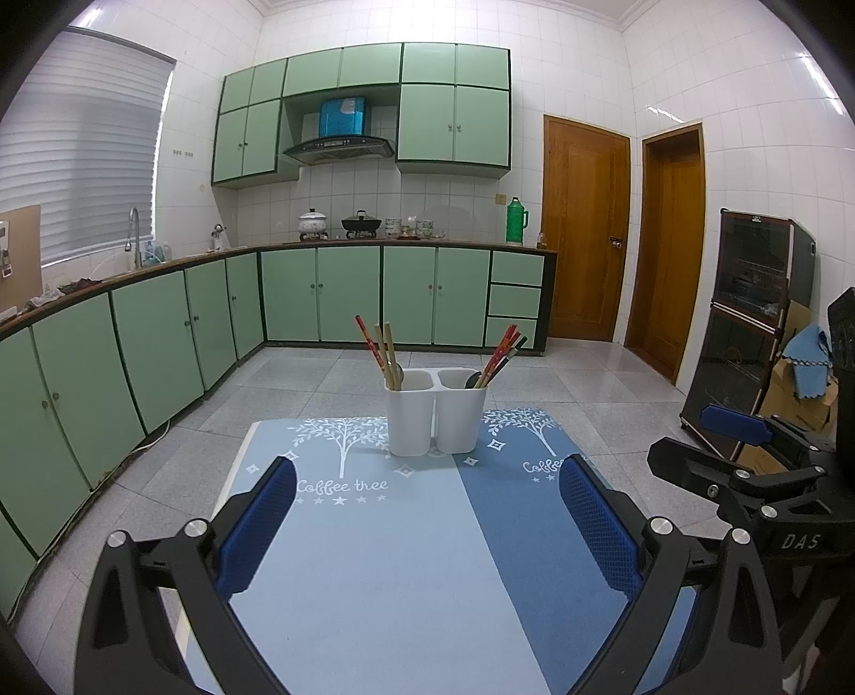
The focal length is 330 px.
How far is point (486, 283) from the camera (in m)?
2.161
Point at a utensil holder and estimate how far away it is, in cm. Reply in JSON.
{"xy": [407, 406], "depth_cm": 46.6}
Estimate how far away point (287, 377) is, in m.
1.882
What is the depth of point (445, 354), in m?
2.337
